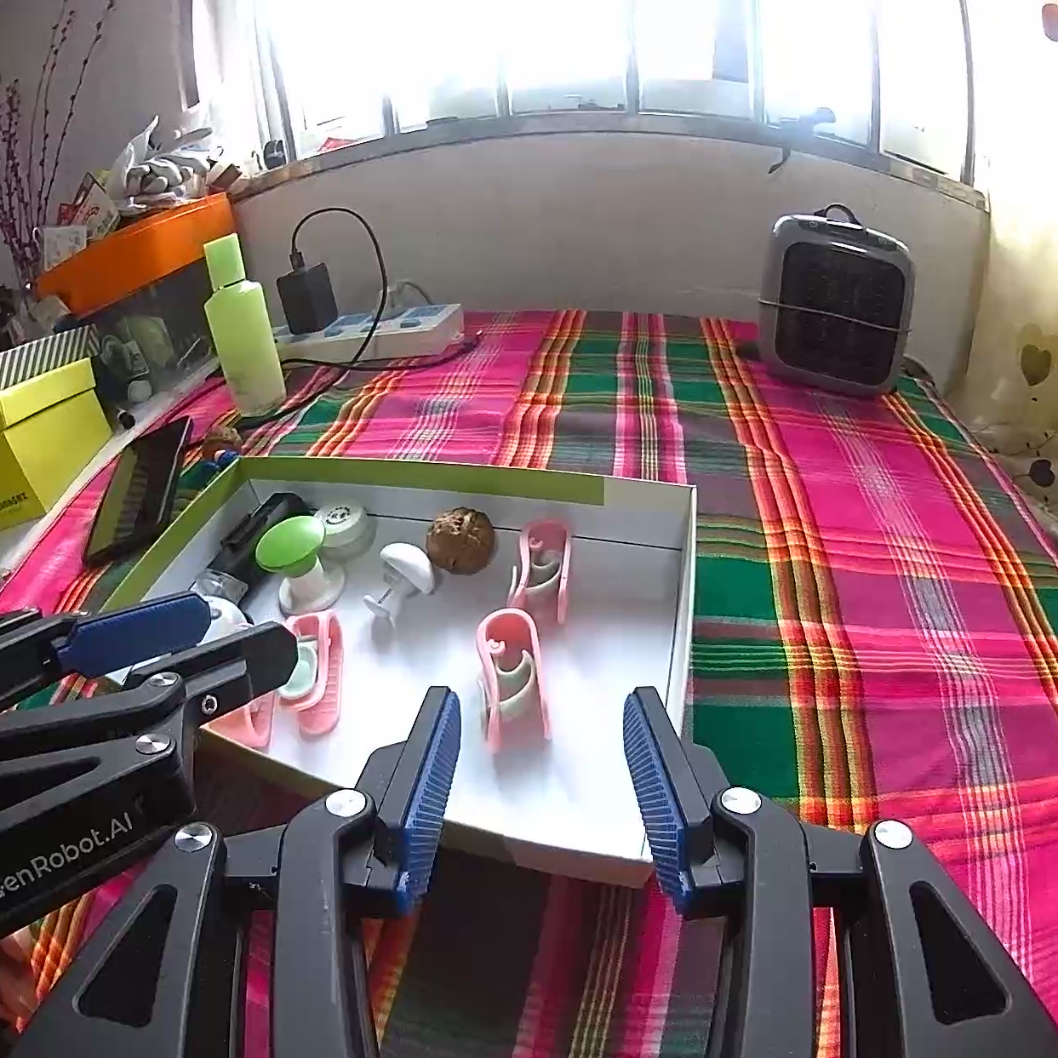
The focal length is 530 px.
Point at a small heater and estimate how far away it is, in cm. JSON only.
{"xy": [836, 297], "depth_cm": 29.0}
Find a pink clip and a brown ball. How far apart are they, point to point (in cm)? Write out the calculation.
Pink clip: pixel (505, 639), depth ≈ 18.2 cm
Brown ball: pixel (462, 540), depth ≈ 21.0 cm
Difference in the image plane ≈ 4.1 cm
Depth difference = 21.0 − 18.2 = 2.8 cm
Total distance = √(difference in the image plane² + depth difference²) = √(4.1² + 2.8²) = 5.0 cm
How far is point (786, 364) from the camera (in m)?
0.341
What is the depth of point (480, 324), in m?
0.472
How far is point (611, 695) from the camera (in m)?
0.179
